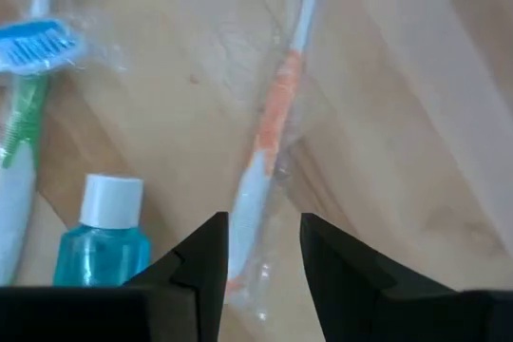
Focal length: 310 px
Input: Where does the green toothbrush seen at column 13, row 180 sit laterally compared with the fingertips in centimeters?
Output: 10.0 cm left
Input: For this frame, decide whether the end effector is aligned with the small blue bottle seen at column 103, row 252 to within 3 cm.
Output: no
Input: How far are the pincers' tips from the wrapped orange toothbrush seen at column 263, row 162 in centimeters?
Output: 4.4 cm
